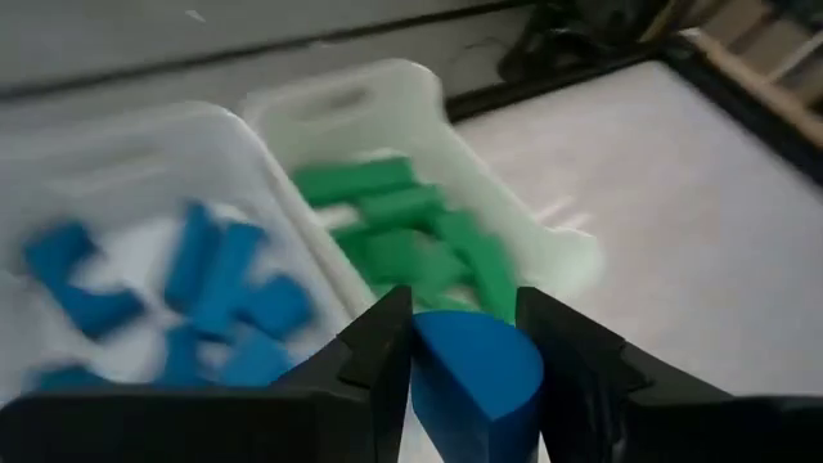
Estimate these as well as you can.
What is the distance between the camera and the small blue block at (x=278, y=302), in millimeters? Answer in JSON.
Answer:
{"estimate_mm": 234}
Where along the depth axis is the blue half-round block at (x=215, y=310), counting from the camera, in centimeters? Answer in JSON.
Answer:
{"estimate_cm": 23.0}
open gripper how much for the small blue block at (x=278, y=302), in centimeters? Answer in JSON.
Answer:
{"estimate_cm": 3.3}
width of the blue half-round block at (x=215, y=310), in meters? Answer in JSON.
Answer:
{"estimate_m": 0.024}
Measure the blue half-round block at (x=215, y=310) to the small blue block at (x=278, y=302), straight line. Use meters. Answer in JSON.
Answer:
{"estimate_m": 0.034}
